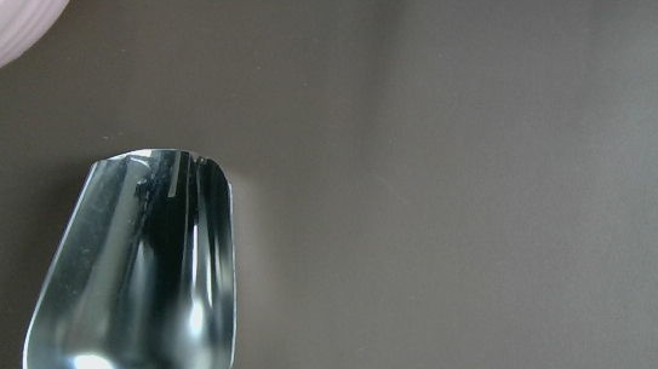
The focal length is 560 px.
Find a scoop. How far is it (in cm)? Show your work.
Pixel: (132, 305)
Edge pixels: (43, 285), (234, 348)
Size in the image = √((234 - 43)² + (348 - 285)²) = 201 px
Physical size ≈ 9.5 cm
Distance = focal length · physical size / size in the image = 560 · 9.5 / 201 = 26.5 cm
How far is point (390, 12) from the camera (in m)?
0.296
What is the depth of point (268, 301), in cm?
30.2
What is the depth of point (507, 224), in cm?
30.2
